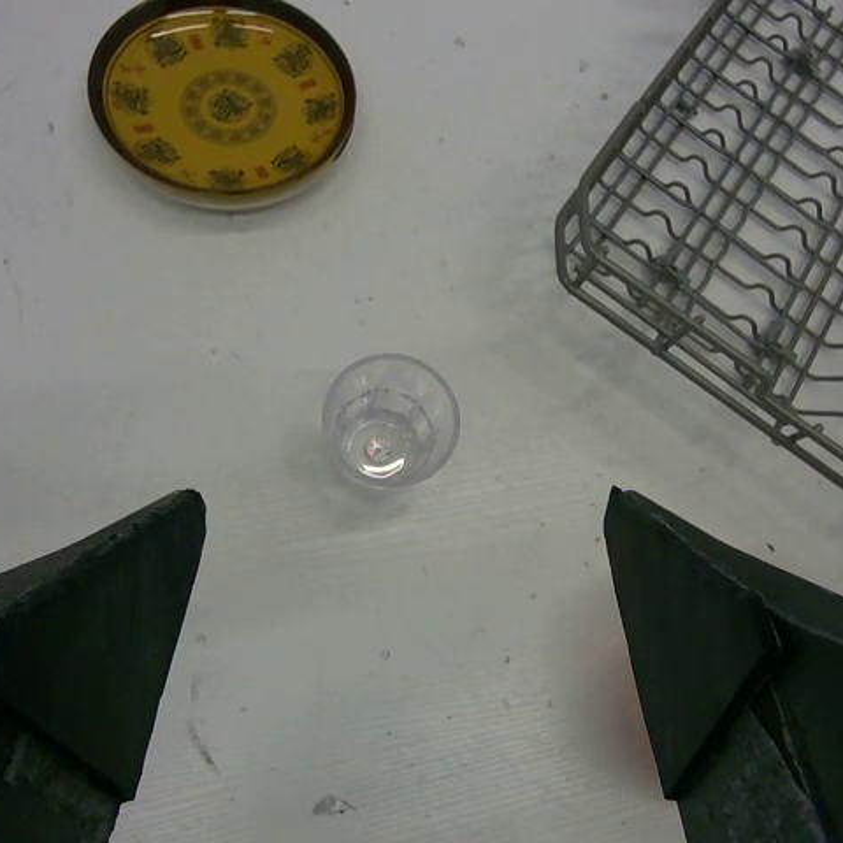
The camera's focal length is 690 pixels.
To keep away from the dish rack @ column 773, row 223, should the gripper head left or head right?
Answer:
left
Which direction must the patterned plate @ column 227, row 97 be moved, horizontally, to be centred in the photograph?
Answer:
right
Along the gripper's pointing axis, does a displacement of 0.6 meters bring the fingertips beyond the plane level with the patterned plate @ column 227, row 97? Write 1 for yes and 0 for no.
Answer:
1
